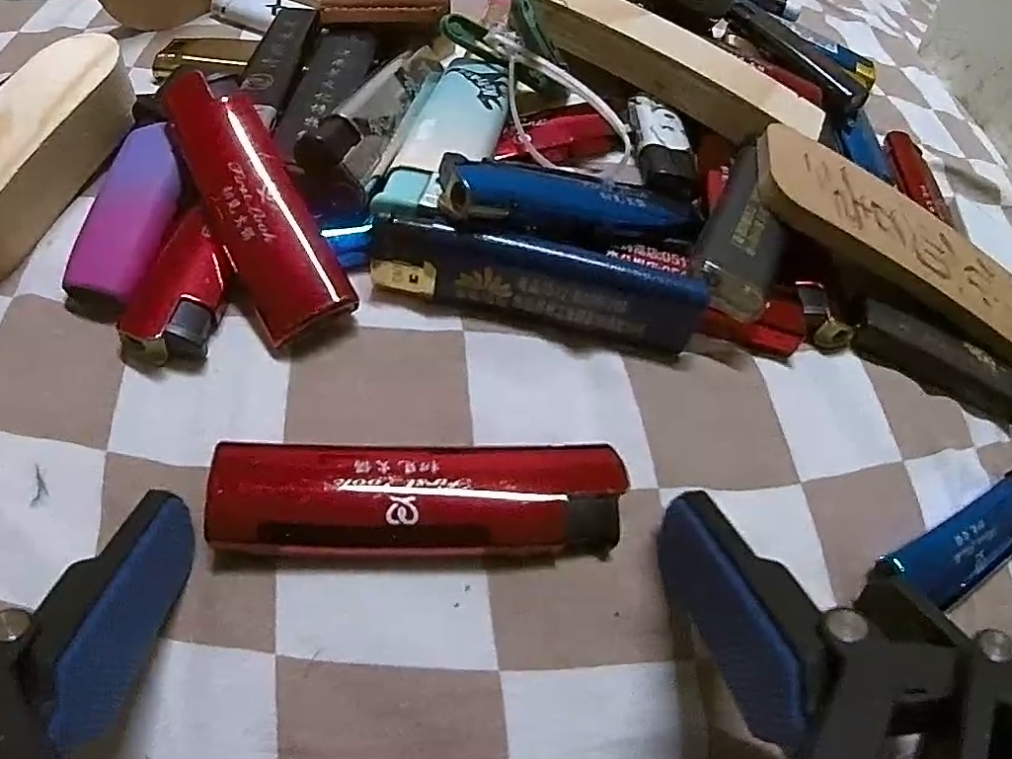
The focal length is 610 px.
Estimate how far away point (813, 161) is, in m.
0.152
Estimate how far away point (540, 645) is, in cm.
9.9
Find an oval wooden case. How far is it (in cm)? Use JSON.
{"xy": [20, 173], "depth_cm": 12.8}
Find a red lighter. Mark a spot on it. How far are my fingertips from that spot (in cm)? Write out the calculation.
Where the fingertips would meet: pixel (420, 489), depth ~ 13.1 cm
Red lighter: pixel (415, 500), depth ~ 10.4 cm
Forward = object depth - fingertip depth = 10.4 - 13.1 = -2.7 cm
Right of the fingertips ~ -0.1 cm
Down from the fingertips ~ -0.5 cm
Total distance = sqrt(forward**2 + right**2 + down**2) = sqrt((-2.7)**2 + (-0.1)**2 + (-0.5)**2) = 2.7 cm
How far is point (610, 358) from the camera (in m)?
0.139
